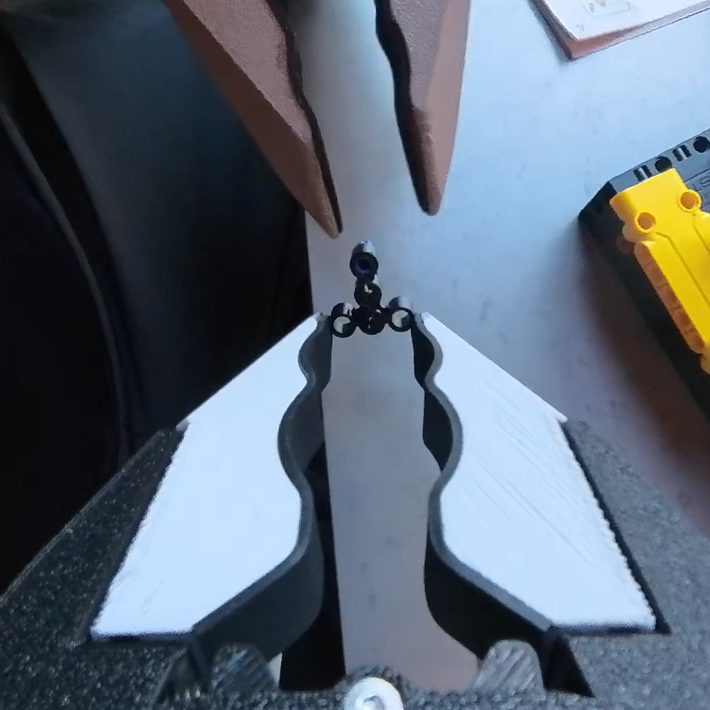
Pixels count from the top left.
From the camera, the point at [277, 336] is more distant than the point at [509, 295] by 10 centimetres.
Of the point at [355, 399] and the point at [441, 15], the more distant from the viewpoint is the point at [355, 399].
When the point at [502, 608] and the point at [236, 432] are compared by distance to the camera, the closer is the point at [502, 608].
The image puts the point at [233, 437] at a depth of 9 centimetres.
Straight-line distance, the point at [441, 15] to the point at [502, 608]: 12 centimetres.
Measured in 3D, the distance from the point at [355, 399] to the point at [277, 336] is 12 centimetres.
